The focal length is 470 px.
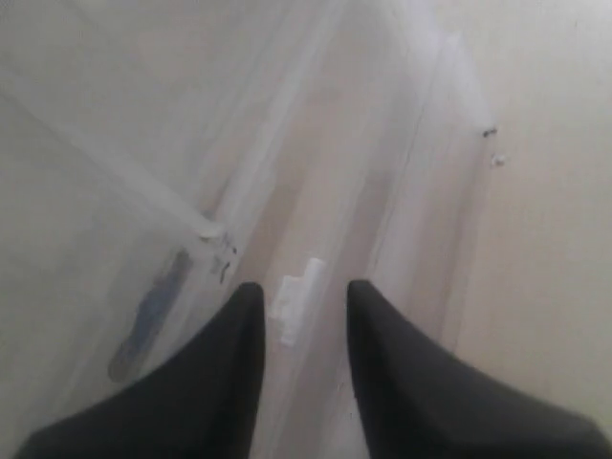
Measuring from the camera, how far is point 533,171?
9.98 inches

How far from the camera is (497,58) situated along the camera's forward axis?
0.321m

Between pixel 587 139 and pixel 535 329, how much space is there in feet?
0.356

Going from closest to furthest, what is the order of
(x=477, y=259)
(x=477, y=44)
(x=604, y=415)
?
1. (x=604, y=415)
2. (x=477, y=259)
3. (x=477, y=44)

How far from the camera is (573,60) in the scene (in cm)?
28.4

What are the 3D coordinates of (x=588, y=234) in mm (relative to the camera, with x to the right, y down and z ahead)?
(130, 12, 218)

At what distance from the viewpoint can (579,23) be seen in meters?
0.300

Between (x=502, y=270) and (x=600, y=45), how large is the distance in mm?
157

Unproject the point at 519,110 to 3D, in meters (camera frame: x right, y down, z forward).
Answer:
(0.129, -0.058, 0.284)

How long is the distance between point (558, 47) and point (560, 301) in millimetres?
174

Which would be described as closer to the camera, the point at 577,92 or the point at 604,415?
the point at 604,415

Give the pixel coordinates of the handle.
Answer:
[297,301]

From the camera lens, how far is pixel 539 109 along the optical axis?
27.6 cm

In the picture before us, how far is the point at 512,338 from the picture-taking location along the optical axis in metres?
0.209

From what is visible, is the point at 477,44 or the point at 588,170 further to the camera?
the point at 477,44

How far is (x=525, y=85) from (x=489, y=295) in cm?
14.3

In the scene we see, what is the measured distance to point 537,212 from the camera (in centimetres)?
23.8

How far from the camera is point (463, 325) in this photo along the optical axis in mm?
224
